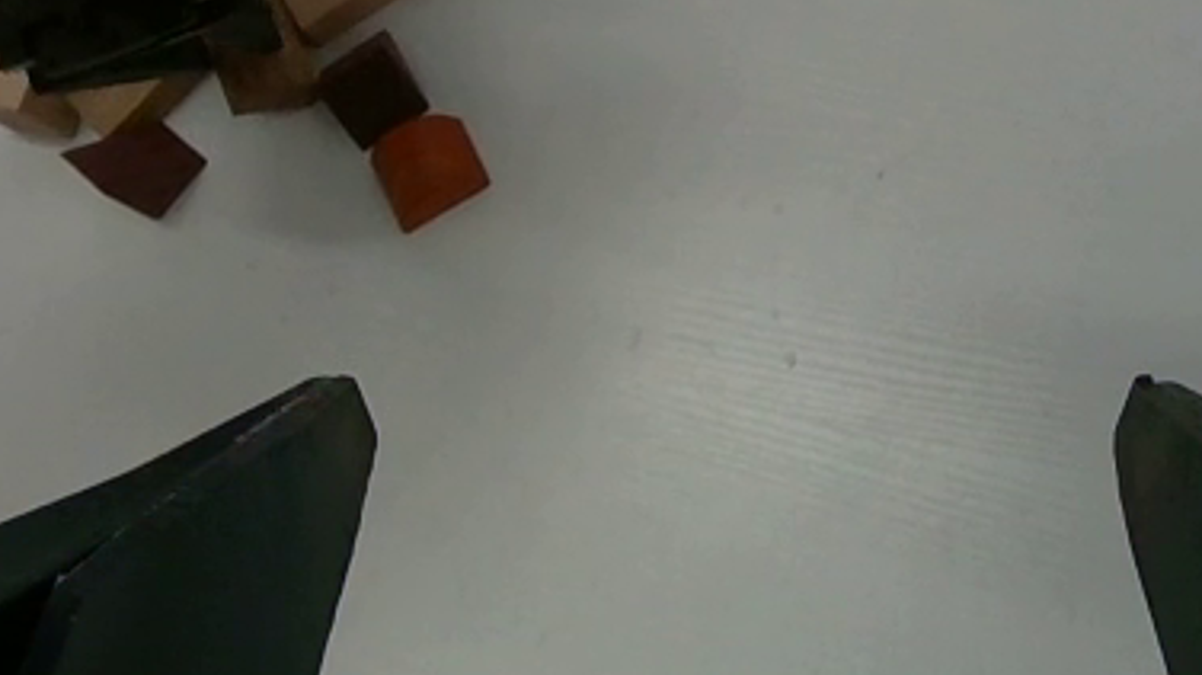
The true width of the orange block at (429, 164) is three centimetres.
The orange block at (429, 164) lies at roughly forty-three centimetres from the camera.
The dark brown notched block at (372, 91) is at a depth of forty-four centimetres.
